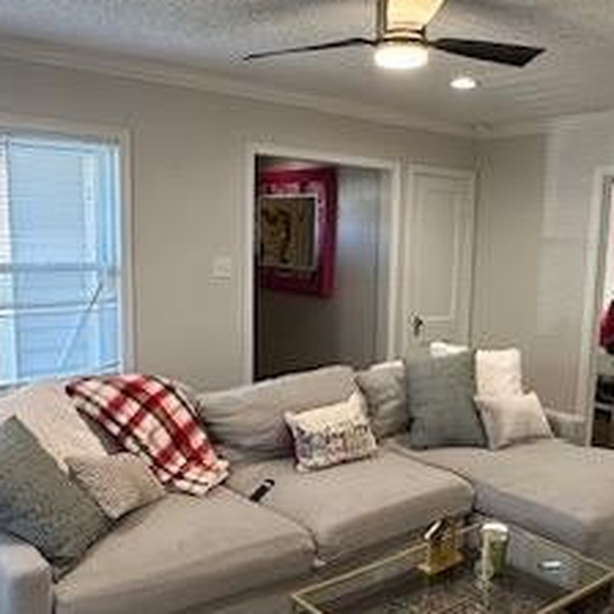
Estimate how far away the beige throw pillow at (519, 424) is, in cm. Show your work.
Opposite edges: (481, 424), (545, 410)
Real span ~ 32.9 cm
Span in the image = sqrt((545 - 481)**2 + (424 - 410)**2) = 66 px
Focal length ~ 690 px
Distance = focal length * real span / span in the image = 690 * 32.9 / 66 = 344.0 cm
